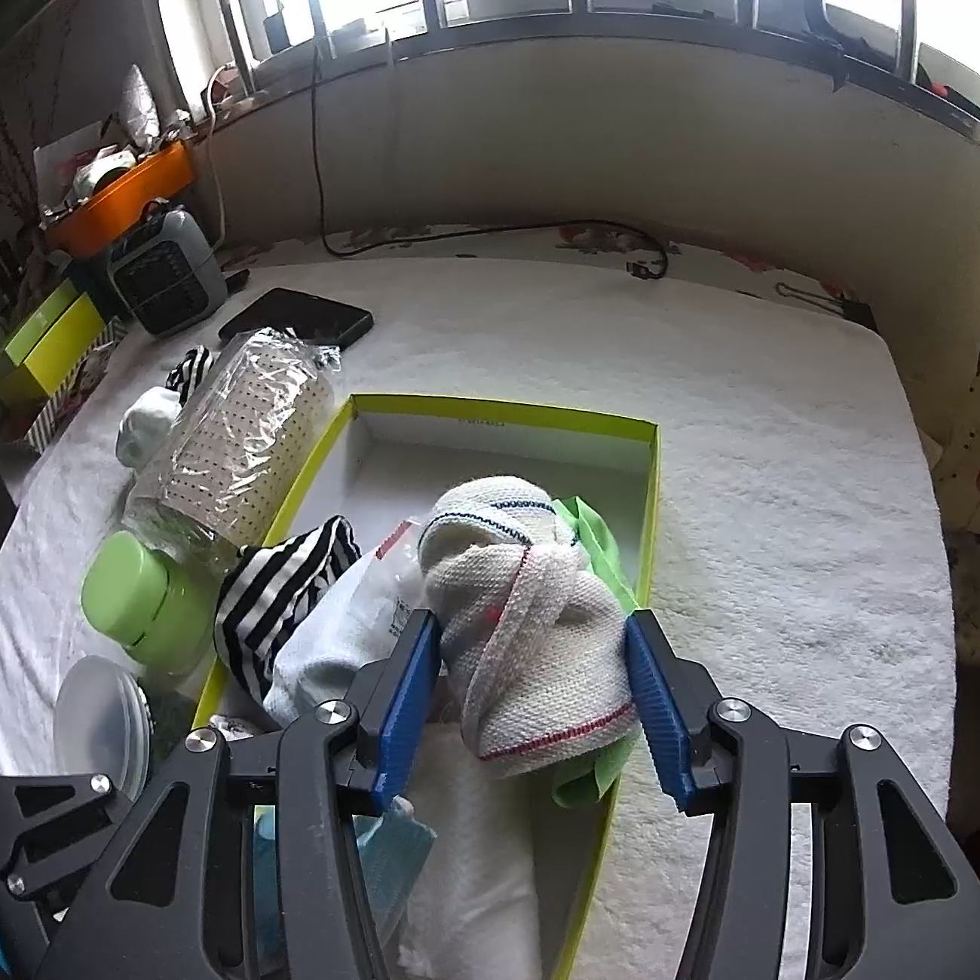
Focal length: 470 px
- the cloth at x=532, y=627 grasp width: 4.4 centimetres
- Euclidean the cloth at x=532, y=627–the box at x=386, y=457: 15.7 centimetres
